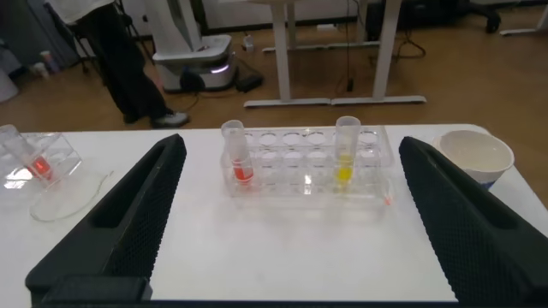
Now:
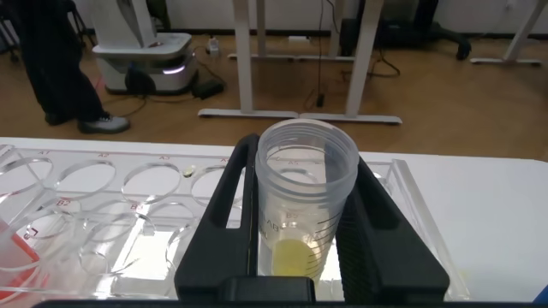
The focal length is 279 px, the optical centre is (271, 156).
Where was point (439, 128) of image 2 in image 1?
[462, 104]
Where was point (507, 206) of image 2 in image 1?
hidden
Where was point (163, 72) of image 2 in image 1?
[211, 71]
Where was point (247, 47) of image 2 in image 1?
[284, 44]
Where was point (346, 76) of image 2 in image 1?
[373, 61]
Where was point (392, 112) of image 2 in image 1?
[417, 92]
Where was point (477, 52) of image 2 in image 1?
[507, 24]
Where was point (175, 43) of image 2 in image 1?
[219, 45]
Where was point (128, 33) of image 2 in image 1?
[181, 42]
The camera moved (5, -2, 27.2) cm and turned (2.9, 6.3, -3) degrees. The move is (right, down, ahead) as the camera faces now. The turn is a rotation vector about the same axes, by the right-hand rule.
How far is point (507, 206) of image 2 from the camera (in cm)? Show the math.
Match in image 1: hidden, so can't triangulate
Depth ≈ 22.2 cm
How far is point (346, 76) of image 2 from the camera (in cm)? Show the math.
Match in image 1: (373, 61)
Lens distortion: small
With the camera's turn undone = (373, 61) rotated by (-2.9, -6.3, 3) degrees = (342, 84)
Disparity in y = 84 - 76 = 8 px, too small to triangulate
Depth ≈ 209.9 cm
